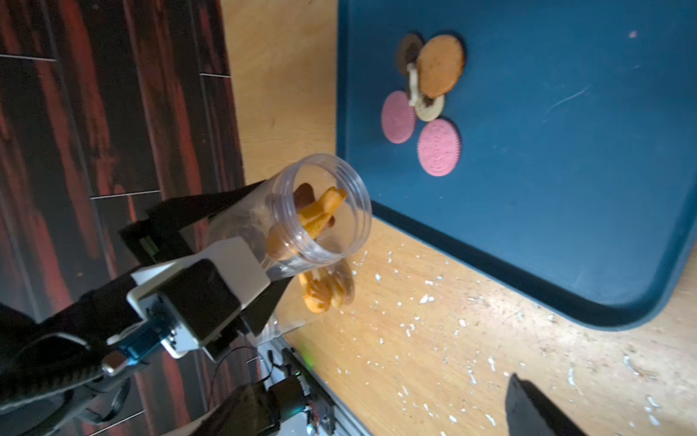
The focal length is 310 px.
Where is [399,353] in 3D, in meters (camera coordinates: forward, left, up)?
(0.350, -0.061, -0.146)

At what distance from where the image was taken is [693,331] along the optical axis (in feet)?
0.458

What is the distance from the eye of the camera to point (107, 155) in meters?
0.654

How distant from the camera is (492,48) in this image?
202 mm

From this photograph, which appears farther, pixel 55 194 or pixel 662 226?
pixel 55 194

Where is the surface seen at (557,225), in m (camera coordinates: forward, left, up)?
(0.184, -0.134, -0.004)

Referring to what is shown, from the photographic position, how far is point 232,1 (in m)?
0.594

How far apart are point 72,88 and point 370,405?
2.383 feet

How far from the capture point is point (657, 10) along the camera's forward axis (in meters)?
0.134

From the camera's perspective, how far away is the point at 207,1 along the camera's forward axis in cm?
71.2

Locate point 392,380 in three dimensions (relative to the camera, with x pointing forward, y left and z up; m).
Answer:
(0.370, -0.056, -0.185)

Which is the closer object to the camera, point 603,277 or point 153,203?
point 603,277

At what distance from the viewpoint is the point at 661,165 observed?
0.458 ft

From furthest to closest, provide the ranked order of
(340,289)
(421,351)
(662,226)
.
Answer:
(340,289) > (421,351) > (662,226)

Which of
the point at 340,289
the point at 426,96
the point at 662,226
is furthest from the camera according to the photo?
the point at 340,289

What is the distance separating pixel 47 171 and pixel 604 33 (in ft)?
2.666

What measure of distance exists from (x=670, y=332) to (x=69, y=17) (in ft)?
2.919

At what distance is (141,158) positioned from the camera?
68.4cm

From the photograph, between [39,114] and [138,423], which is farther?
[138,423]

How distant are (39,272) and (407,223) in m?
0.708

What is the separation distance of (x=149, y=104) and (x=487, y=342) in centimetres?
74.6

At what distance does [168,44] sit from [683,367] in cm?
86.7

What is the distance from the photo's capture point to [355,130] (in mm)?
343
